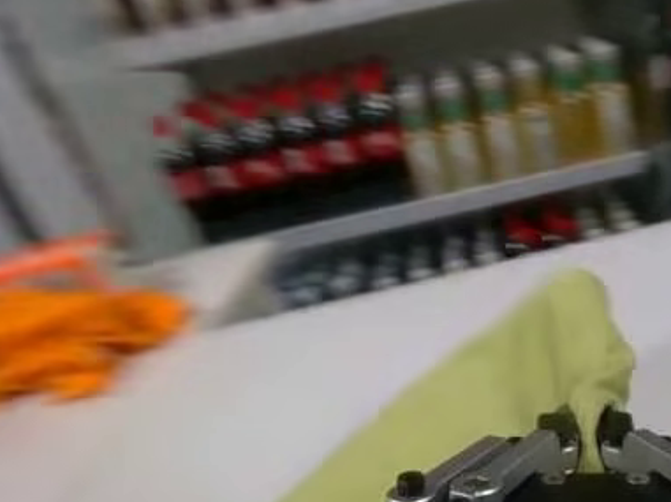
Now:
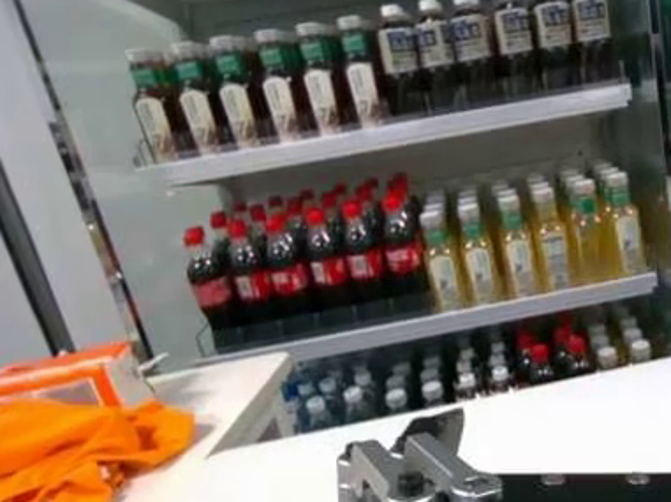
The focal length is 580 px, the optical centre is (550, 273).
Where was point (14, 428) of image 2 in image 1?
[2, 314]
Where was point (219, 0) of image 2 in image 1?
out of view
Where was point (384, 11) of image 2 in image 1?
out of view
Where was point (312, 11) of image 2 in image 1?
out of view
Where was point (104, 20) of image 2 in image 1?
out of view
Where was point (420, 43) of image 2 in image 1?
out of view
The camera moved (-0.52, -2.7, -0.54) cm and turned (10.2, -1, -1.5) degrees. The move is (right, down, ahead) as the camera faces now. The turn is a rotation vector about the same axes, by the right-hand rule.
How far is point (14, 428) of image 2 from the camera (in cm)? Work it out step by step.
Match in image 1: (2, 314)
Lens distortion: too large to triangulate
Estimated depth ≈ 58.3 cm
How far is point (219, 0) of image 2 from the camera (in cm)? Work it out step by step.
Match in image 1: out of view, so can't triangulate
Estimated depth ≈ 121.7 cm
